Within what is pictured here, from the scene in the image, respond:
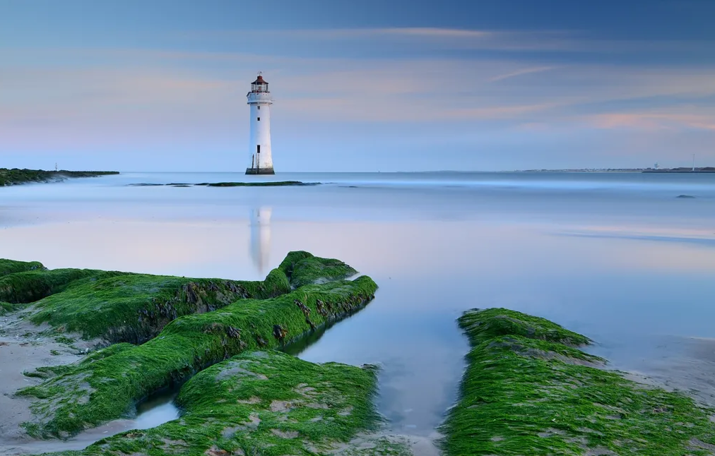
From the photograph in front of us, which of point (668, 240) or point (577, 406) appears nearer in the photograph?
point (577, 406)

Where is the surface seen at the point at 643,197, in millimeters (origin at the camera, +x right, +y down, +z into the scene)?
(25081, -2624, 55190)

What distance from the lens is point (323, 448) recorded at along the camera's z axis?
5.22 meters

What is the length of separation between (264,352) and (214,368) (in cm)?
87

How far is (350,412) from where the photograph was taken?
20.3ft

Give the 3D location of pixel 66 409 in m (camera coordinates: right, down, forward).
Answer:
(-2.77, 1.74, 5.51)

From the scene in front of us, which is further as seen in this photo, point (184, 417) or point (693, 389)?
point (693, 389)

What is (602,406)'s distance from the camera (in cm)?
637

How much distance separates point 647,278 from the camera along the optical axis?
626 inches

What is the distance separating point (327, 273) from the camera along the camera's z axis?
14107 millimetres

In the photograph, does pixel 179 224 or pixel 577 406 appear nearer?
pixel 577 406

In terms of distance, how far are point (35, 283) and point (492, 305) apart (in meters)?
8.95

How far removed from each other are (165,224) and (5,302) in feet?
60.6

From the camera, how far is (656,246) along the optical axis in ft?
72.5

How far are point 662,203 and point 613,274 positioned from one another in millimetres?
33699

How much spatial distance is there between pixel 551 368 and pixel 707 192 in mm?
65658

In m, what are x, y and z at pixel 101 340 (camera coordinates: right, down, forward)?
(-3.60, 1.58, 8.19)

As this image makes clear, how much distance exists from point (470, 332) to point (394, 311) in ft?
7.09

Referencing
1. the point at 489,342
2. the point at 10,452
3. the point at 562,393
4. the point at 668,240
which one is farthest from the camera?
the point at 668,240

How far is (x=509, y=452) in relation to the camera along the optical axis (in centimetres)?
509

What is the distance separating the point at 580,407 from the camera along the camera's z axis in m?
6.20

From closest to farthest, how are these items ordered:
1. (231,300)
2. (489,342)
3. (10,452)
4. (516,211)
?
1. (10,452)
2. (489,342)
3. (231,300)
4. (516,211)

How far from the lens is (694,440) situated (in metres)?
5.59
